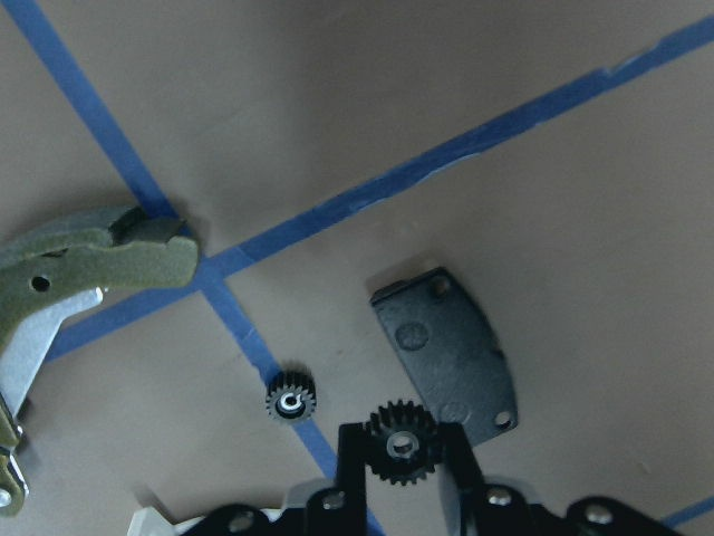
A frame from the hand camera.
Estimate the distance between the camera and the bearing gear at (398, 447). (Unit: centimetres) approximately 14.7 centimetres
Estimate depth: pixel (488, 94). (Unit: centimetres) approximately 19.4 centimetres
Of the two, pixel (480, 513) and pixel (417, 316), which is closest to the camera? pixel (480, 513)
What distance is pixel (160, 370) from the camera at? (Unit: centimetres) approximately 21.9 centimetres
